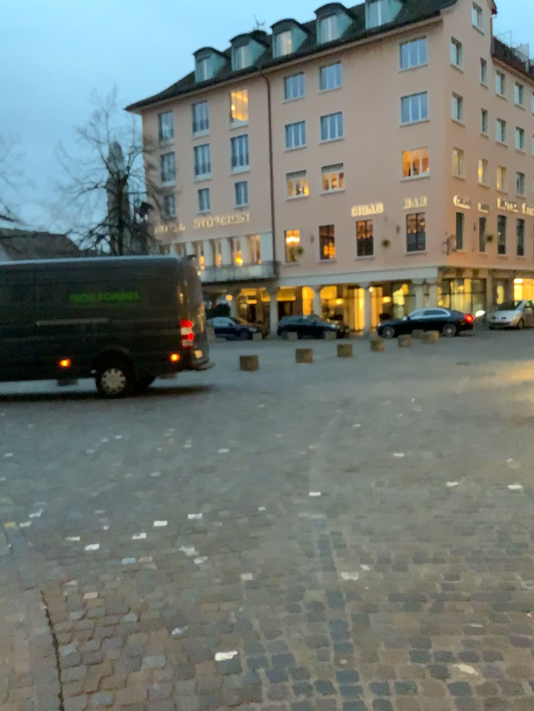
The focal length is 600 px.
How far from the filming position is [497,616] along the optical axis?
2688mm

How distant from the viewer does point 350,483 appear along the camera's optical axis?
4.90m

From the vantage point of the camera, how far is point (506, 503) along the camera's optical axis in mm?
4234

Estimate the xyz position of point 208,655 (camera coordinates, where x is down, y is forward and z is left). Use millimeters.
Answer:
(1272, 2469, 236)

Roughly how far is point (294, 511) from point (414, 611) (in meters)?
1.60

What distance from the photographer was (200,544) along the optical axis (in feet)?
12.3

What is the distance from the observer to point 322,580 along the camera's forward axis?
3.13 metres

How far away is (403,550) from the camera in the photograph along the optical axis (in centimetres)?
349

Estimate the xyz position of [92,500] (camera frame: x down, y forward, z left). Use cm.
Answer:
(124, 486, 141)

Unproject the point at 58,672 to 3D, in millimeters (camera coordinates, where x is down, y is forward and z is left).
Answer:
(1313, 2418, 838)

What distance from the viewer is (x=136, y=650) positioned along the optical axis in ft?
8.34

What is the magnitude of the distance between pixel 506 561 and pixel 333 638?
1255mm

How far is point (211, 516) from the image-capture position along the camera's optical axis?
14.0 feet

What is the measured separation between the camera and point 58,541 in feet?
13.0
